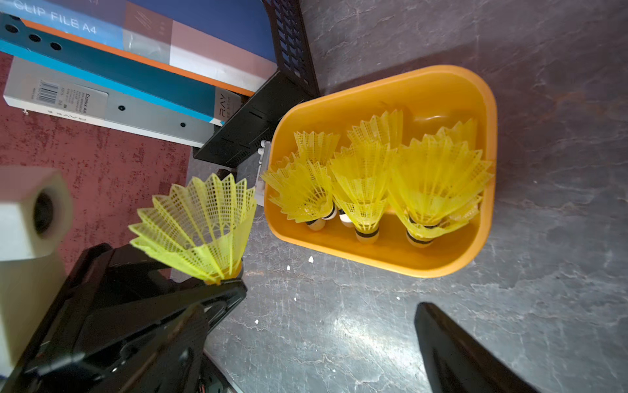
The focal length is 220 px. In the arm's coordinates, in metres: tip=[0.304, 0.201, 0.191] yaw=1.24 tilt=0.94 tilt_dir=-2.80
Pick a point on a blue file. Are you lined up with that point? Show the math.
Blue file: pixel (78, 23)
Spot straight below the gripper: (425, 276)
Gap right in the image ≈ -0.221 m
Gap up in the image ≈ 0.227 m
Image right, in the arm's axes = (cos(yaw), sin(yaw)) = (cos(1.24), sin(1.24)) = (0.325, 0.946)
Image up, in the arm's axes = (-sin(yaw), cos(yaw)) = (-0.946, 0.325)
Move = gap right · image right + gap up · image up = -0.221 · (0.325, 0.946) + 0.227 · (-0.946, 0.325) = (-0.287, -0.135) m
Target = tip + move = (0.304, 0.201) + (-0.287, -0.135) = (0.017, 0.066) m
Distance to move = √((-0.287)² + (-0.135)²) = 0.317 m
Lined up (within 0.02 m)? 0.317 ≥ 0.02, so no
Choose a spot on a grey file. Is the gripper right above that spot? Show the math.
Grey file: pixel (143, 117)
Spot straight below the gripper: (425, 276)
Gap right in the image ≈ -0.359 m
Gap up in the image ≈ 0.220 m
Image right, in the arm's axes = (cos(yaw), sin(yaw)) = (cos(1.24), sin(1.24)) = (0.325, 0.946)
Image up, in the arm's axes = (-sin(yaw), cos(yaw)) = (-0.946, 0.325)
Move = gap right · image right + gap up · image up = -0.359 · (0.325, 0.946) + 0.220 · (-0.946, 0.325) = (-0.325, -0.268) m
Target = tip + move = (0.304, 0.201) + (-0.325, -0.268) = (-0.021, -0.067) m
Distance to move = √((-0.325)² + (-0.268)²) = 0.421 m
Lined up (within 0.02 m)? 0.421 ≥ 0.02, so no
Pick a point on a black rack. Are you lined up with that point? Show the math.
Black rack: pixel (292, 41)
Spot straight below the gripper: (425, 276)
Gap right in the image ≈ -0.145 m
Gap up in the image ≈ 0.323 m
Image right, in the arm's axes = (cos(yaw), sin(yaw)) = (cos(1.24), sin(1.24)) = (0.325, 0.946)
Image up, in the arm's axes = (-sin(yaw), cos(yaw)) = (-0.946, 0.325)
Move = gap right · image right + gap up · image up = -0.145 · (0.325, 0.946) + 0.323 · (-0.946, 0.325) = (-0.353, -0.032) m
Target = tip + move = (0.304, 0.201) + (-0.353, -0.032) = (-0.049, 0.169) m
Distance to move = √((-0.353)² + (-0.032)²) = 0.354 m
Lined up (within 0.02 m)? 0.354 ≥ 0.02, so no
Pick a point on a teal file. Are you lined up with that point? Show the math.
Teal file: pixel (135, 77)
Spot straight below the gripper: (425, 276)
Gap right in the image ≈ -0.274 m
Gap up in the image ≈ 0.231 m
Image right, in the arm's axes = (cos(yaw), sin(yaw)) = (cos(1.24), sin(1.24)) = (0.325, 0.946)
Image up, in the arm's axes = (-sin(yaw), cos(yaw)) = (-0.946, 0.325)
Move = gap right · image right + gap up · image up = -0.274 · (0.325, 0.946) + 0.231 · (-0.946, 0.325) = (-0.308, -0.184) m
Target = tip + move = (0.304, 0.201) + (-0.308, -0.184) = (-0.004, 0.017) m
Distance to move = √((-0.308)² + (-0.184)²) = 0.359 m
Lined up (within 0.02 m)? 0.359 ≥ 0.02, so no
